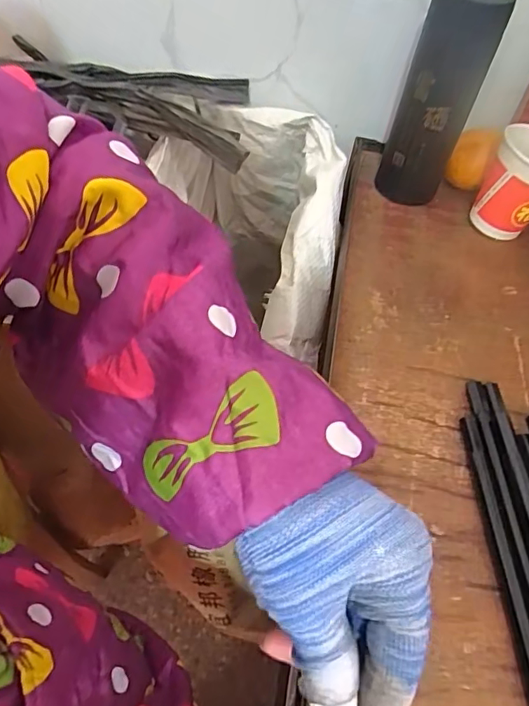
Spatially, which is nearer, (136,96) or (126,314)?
(126,314)

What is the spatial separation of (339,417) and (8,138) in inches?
7.12

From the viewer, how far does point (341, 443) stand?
0.207 meters

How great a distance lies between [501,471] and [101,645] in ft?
0.999

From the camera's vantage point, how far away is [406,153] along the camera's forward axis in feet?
1.660

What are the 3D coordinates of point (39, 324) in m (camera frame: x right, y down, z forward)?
(-0.120, -0.015, 0.278)

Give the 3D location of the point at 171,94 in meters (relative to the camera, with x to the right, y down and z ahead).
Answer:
(-0.099, -0.273, 0.549)

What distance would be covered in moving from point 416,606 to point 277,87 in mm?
549

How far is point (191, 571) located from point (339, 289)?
424 mm

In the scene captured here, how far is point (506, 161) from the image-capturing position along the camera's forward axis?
1.540 feet

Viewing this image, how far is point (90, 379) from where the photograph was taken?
23.2cm

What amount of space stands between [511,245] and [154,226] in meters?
0.409

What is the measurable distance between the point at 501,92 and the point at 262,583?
1.896 ft

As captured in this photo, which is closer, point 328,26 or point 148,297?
point 148,297

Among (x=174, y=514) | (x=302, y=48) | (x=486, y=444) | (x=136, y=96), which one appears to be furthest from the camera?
(x=302, y=48)

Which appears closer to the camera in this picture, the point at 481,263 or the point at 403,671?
the point at 403,671

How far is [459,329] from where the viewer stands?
440mm

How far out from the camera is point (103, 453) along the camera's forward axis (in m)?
0.251

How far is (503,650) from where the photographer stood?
29.2 centimetres

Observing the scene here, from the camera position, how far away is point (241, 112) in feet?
1.796

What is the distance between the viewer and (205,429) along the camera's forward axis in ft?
0.684

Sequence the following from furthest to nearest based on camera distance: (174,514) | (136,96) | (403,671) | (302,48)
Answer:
(302,48)
(136,96)
(174,514)
(403,671)

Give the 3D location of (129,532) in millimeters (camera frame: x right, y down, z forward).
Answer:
(-212, 282, 820)
